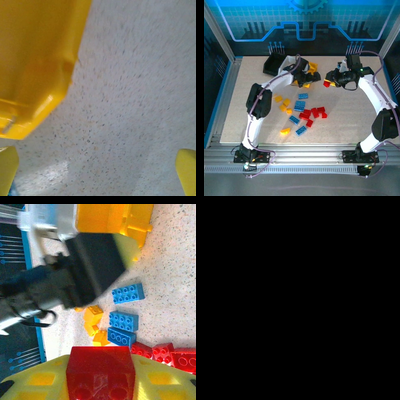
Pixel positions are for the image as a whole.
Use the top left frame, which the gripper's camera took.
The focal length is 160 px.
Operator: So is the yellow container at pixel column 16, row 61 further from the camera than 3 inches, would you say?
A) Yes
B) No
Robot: A
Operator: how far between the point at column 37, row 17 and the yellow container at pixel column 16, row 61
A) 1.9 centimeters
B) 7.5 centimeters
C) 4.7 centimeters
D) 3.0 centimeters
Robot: C
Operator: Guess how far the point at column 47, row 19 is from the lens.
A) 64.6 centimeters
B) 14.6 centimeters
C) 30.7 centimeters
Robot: B
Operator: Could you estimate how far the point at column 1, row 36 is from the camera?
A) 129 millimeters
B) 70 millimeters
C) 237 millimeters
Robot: A
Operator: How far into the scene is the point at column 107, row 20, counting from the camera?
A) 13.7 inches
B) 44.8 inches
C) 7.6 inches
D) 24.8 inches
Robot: C
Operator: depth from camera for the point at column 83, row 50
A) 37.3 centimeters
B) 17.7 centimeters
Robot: B
